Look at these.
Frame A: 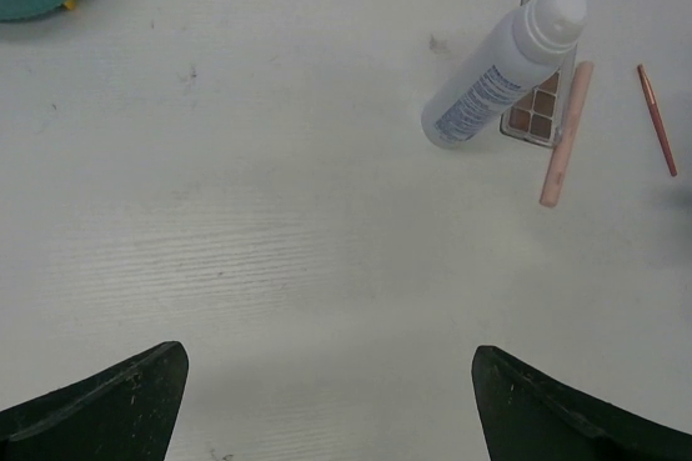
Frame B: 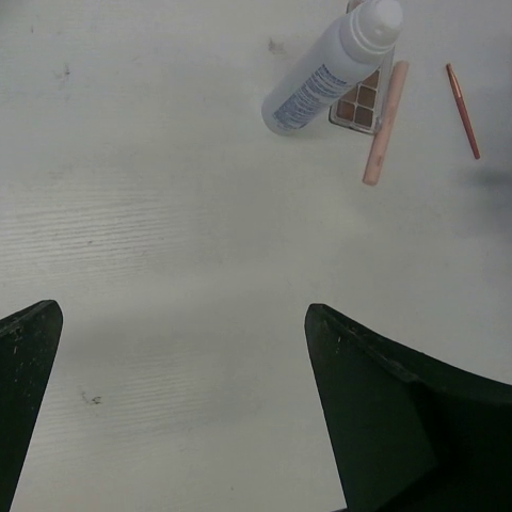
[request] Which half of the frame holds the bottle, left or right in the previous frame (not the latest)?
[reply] right
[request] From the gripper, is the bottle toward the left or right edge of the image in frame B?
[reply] right
